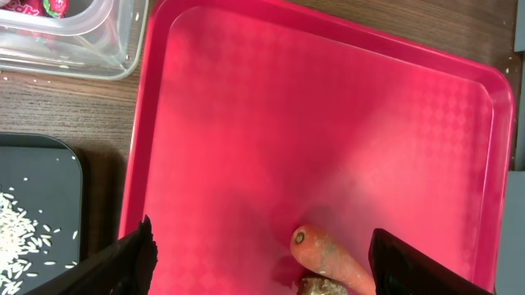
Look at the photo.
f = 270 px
When listing objects in order starting from the image's right edge, does the carrot come after or before the gripper? Answer: before
From the camera's view, which side of the gripper is the carrot on, right or left? Answer: right
For the quickest grab of the black tray near <38, 159>, should the gripper parked at the left or right edge of the picture be used? Answer: left
Which side should I shove the black tray near <38, 159> from, right or left, so it slides out of the frame across the closer side edge? Answer: right
